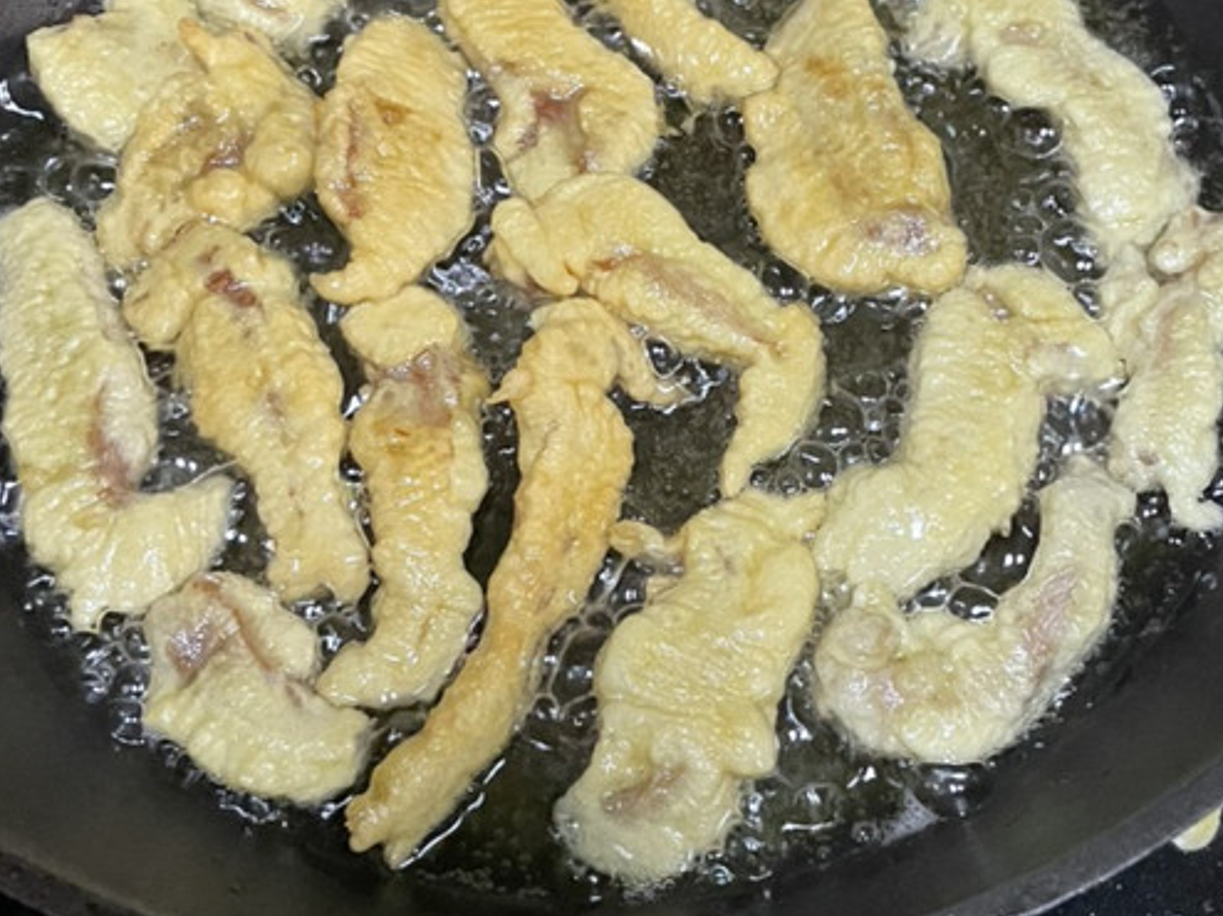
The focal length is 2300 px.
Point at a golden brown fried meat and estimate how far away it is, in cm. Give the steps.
Location: (521, 573)
Edge pixels: (397, 865), (610, 318)
Apparent span = sqrt((610 - 397)**2 + (865 - 318)**2) = 587 px
Real span ~ 8.5 cm
Depth = focal length * real span / apparent span = 2300 * 8.5 / 587 = 33.3 cm
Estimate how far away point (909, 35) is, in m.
0.388
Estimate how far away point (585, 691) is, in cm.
33.6
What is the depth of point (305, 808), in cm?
32.5
